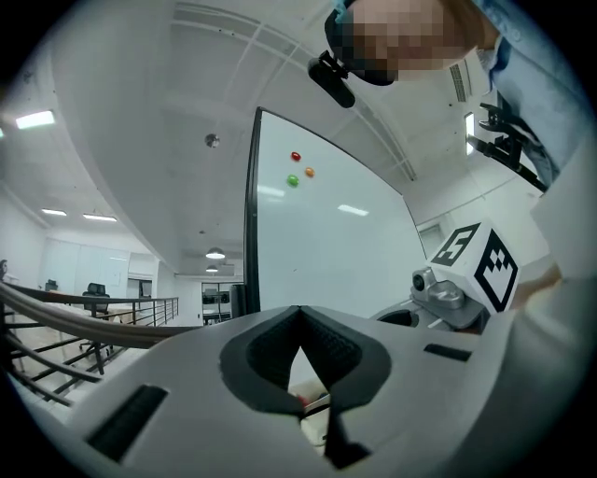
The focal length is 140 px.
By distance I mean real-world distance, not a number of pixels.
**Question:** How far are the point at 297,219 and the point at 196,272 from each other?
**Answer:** approximately 232.5 in

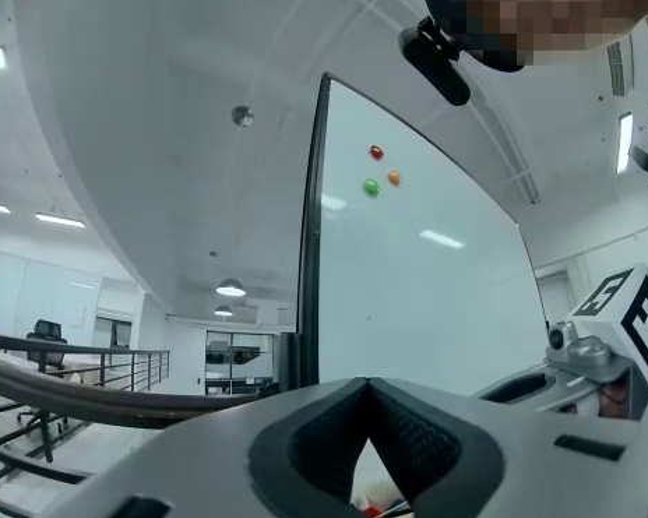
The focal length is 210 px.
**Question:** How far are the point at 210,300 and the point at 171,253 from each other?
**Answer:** approximately 63.8 in

